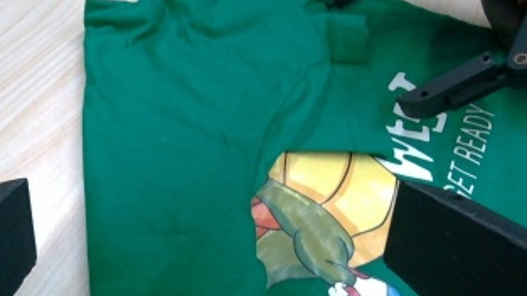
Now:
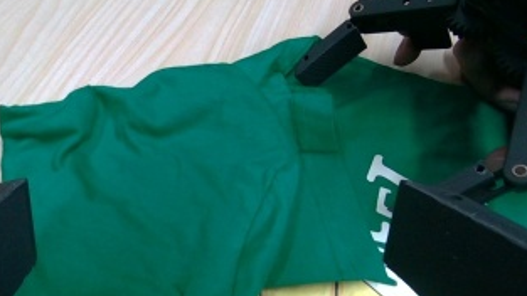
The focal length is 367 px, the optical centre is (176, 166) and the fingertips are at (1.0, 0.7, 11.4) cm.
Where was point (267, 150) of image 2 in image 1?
[304, 50]
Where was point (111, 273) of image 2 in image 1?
[169, 117]
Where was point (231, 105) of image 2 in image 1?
[277, 15]
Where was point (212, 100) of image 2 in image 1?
[262, 10]
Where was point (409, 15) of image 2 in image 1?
out of view
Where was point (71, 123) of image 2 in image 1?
[144, 14]
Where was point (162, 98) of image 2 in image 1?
[219, 6]
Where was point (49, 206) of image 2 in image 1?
[123, 69]
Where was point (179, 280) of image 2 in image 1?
[222, 127]
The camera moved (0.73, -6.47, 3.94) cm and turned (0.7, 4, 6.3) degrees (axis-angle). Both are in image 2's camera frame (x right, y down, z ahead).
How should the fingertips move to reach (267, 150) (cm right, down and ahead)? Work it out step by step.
In image 1: (304, 50)
Lens distortion: small
Corrected for the turn = (304, 50) rotated by (-0.7, -4, -6.3) degrees = (263, 46)
Shift in y = 46 - 150 = -104 px
Pixels from centre = 46 - 166 = -120 px
Depth = (focal length * move down - pixels from centre * move ahead) / shift = (367 * (-6.47) - (-120) * 3.94) / (-104) = (-2374.49 - (-472.8)) / (-104) = -1901.69 / (-104) = 18.3 cm
Right of the camera = (x - centre x) * depth / focal length = (267 - 176) * 18.3 / 367 = 4.5 cm
Down from the camera = (y - centre y) * depth / focal length = (150 - 166) * 18.3 / 367 = -0.8 cm
From the fingertips = (right, down, depth) - fingertips = (4.5, -0.8, 18.3) - (1.0, 0.7, 11.4) = (3.5, -1.5, 6.9) cm
Between the fingers? no
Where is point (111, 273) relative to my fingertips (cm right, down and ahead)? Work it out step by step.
In image 1: (169, 117)
Lens distortion: small
Corrected for the turn = (169, 117) rotated by (-0.7, -4, -6.3) degrees = (138, 124)
Shift in y = 124 - 273 = -149 px
Pixels from centre = 124 - 166 = -42 px
Depth = (focal length * move down - pixels from centre * move ahead) / shift = (367 * (-6.47) - (-42) * 3.94) / (-149) = (-2374.49 - (-165.48)) / (-149) = -2209.01 / (-149) = 14.8 cm
Right of the camera = (x - centre x) * depth / focal length = (111 - 176) * 14.8 / 367 = -2.6 cm
Down from the camera = (y - centre y) * depth / focal length = (273 - 166) * 14.8 / 367 = 4.3 cm
From the fingertips = (right, down, depth) - fingertips = (-2.6, 4.3, 14.8) - (1.0, 0.7, 11.4) = (-3.6, 3.6, 3.4) cm
Between the fingers? no
